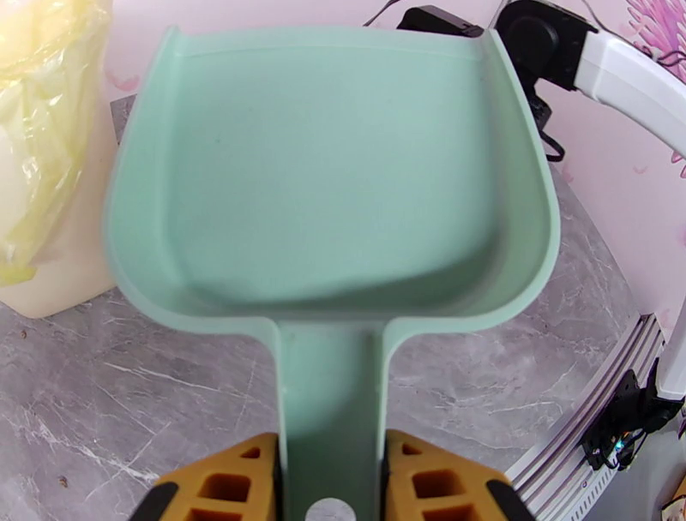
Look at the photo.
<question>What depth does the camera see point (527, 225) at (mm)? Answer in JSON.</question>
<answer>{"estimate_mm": 101}</answer>
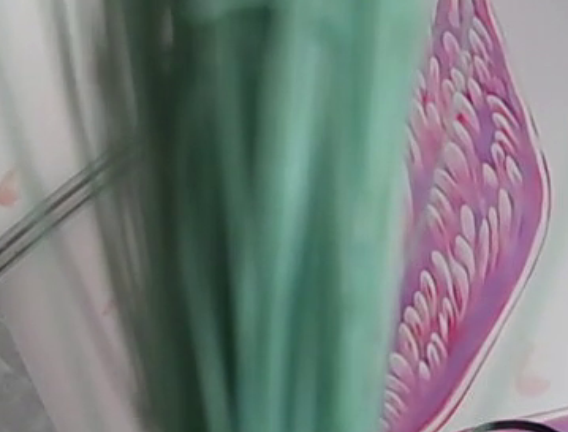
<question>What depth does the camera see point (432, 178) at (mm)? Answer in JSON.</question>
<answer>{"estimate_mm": 823}</answer>
